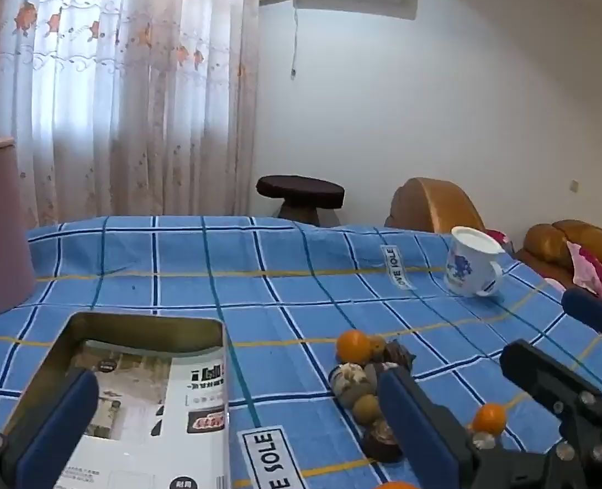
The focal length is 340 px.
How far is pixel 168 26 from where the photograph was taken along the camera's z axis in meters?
1.319

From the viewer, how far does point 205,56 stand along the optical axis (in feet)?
5.804

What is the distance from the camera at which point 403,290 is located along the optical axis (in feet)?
1.738

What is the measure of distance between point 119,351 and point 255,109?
8.277 feet

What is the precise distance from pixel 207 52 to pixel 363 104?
4.071 feet

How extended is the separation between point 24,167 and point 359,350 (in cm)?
108.8

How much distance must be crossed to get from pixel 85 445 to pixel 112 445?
0.022 metres

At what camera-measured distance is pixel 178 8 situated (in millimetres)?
1335

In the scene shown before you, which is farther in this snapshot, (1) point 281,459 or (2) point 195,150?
(2) point 195,150

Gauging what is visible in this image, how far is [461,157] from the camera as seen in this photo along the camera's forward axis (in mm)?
2435

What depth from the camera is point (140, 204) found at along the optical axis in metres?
1.406

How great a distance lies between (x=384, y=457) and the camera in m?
0.219

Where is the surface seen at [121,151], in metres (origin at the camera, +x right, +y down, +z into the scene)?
(-0.764, -0.426, 1.290)

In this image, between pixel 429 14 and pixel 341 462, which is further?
pixel 429 14

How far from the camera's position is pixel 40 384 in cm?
18.4

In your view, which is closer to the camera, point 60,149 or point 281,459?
point 281,459

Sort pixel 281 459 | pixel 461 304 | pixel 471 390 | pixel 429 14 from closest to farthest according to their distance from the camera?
pixel 281 459 < pixel 471 390 < pixel 461 304 < pixel 429 14

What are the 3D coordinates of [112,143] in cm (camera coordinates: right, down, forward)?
(-78.3, -45.3, 124.2)

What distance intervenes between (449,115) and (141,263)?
8.549 feet

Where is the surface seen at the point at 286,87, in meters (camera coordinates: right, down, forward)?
(-0.068, -1.267, 2.517)

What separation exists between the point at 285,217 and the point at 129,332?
2047 millimetres

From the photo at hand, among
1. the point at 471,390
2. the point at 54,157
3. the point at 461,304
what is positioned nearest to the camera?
the point at 471,390

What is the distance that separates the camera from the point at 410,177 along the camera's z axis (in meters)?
2.565
